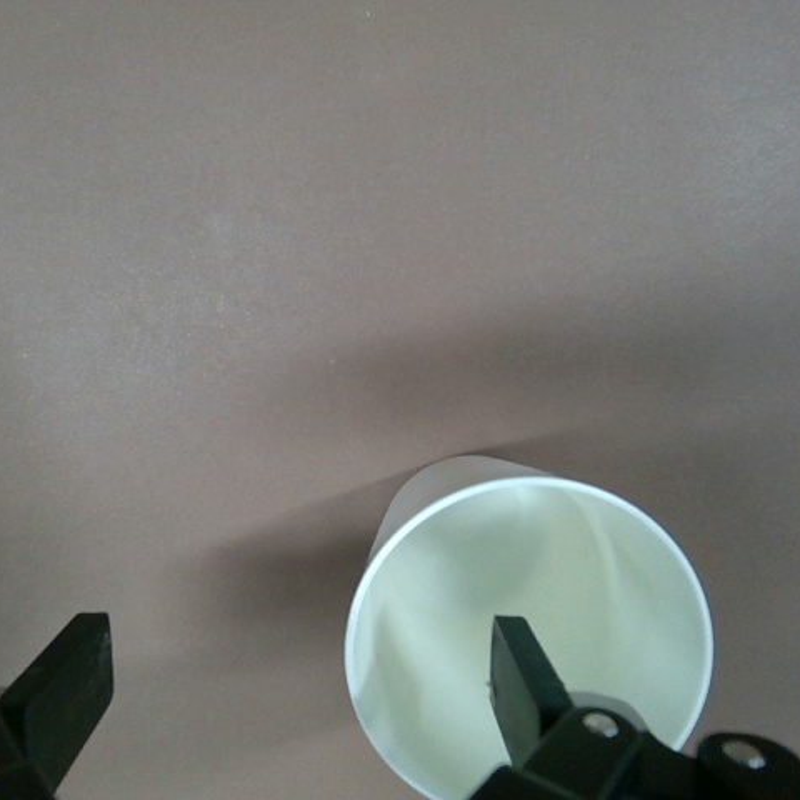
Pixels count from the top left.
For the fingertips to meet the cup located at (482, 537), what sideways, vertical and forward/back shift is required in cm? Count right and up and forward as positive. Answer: (+5.7, +1.4, +5.3)
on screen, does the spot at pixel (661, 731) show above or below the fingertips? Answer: below
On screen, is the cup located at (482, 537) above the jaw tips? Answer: yes
